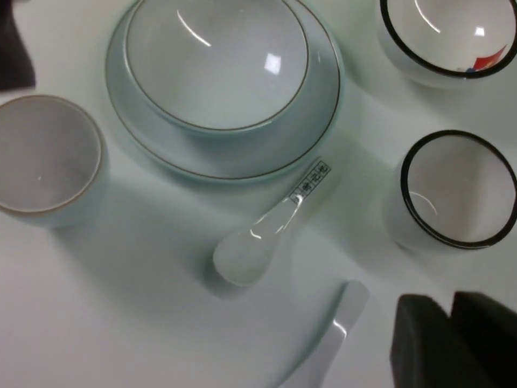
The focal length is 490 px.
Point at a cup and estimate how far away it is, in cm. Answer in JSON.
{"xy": [38, 157], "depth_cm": 33.8}
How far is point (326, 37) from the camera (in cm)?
39.8
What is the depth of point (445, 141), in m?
0.322
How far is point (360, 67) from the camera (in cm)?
42.1
